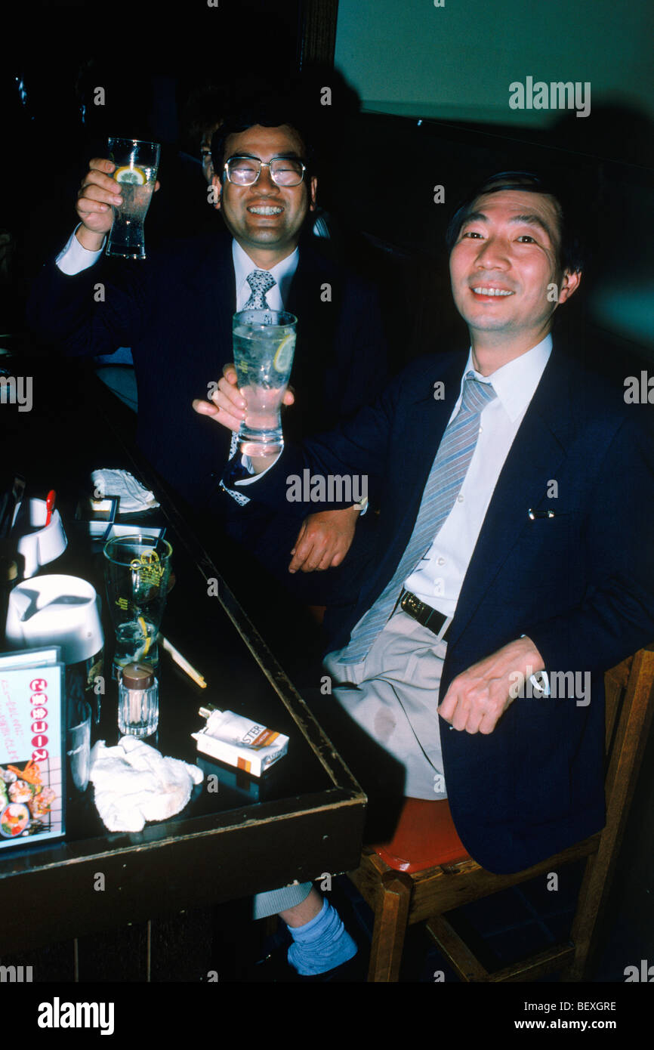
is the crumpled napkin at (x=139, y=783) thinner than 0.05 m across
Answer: no
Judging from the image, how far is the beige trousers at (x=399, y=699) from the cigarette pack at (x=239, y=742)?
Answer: about 0.41 m
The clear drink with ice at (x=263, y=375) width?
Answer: about 0.07 m
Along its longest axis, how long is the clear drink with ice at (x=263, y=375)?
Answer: about 0.19 m
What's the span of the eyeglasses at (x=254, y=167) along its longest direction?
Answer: about 0.14 m
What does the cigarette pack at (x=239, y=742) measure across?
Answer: about 0.05 m
